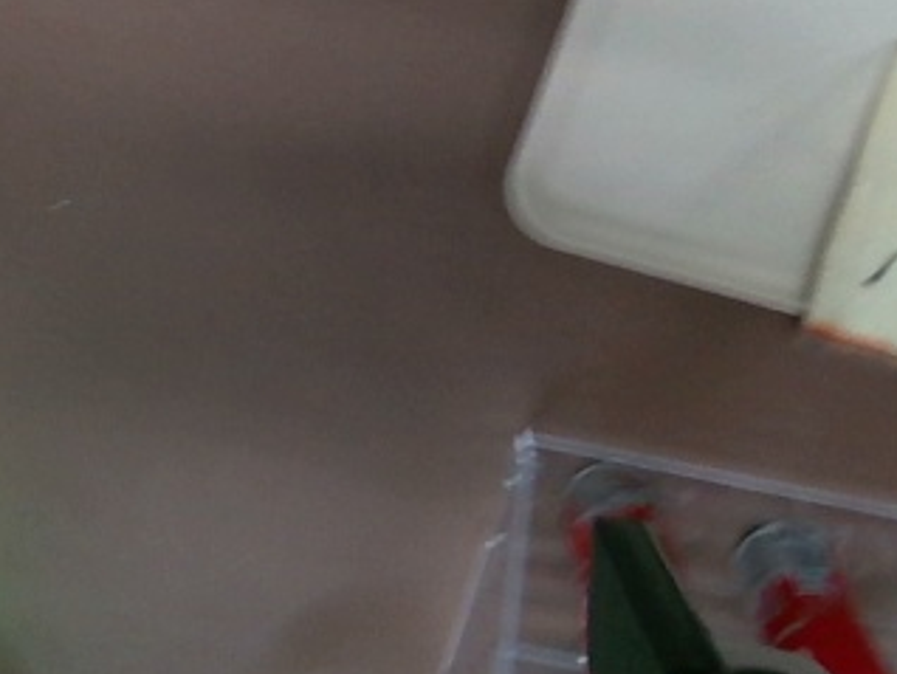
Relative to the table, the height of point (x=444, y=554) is 0 cm.
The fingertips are 34 cm off the table.
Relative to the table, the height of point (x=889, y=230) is 5 cm.
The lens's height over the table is 46 cm.
